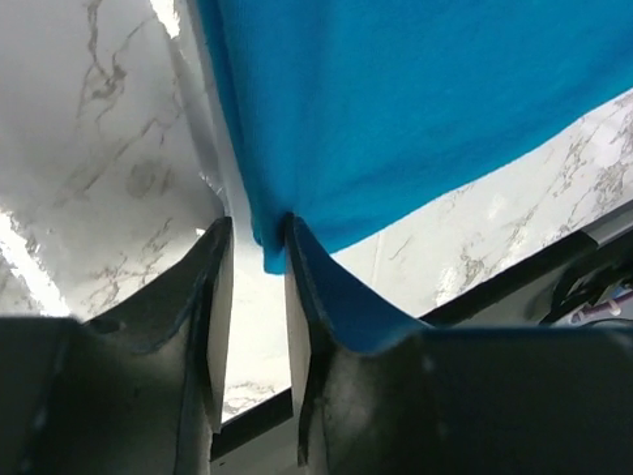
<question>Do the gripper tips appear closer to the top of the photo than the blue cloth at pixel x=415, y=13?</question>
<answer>no</answer>
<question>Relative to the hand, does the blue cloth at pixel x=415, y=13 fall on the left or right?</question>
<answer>right</answer>
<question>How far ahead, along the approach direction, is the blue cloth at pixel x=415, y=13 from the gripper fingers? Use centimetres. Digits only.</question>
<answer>3.3</answer>
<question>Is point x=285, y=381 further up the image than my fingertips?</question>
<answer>no</answer>
